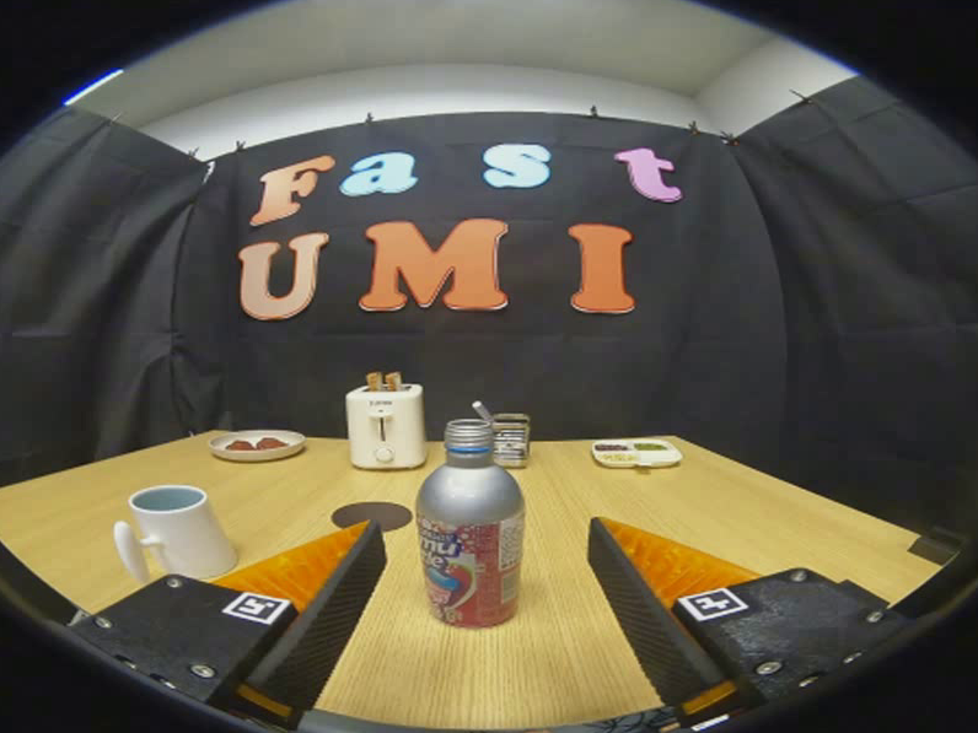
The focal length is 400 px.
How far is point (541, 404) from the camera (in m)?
0.903
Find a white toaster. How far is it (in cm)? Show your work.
Position in the image: (386, 426)
Endpoints: (349, 429), (424, 424)
Size in pixels = √((424 - 349)² + (429 - 424)²) = 75 px
True size ≈ 13.3 cm
Depth = focal length · true size / size in pixels = 400 · 13.3 / 75 = 70.9 cm
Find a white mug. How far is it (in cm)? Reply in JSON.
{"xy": [178, 532], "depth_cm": 22.4}
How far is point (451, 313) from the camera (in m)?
0.908
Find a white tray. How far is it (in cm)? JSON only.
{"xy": [637, 453], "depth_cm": 67.9}
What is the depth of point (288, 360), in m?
0.954
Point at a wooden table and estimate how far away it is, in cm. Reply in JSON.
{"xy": [761, 506], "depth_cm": 39.8}
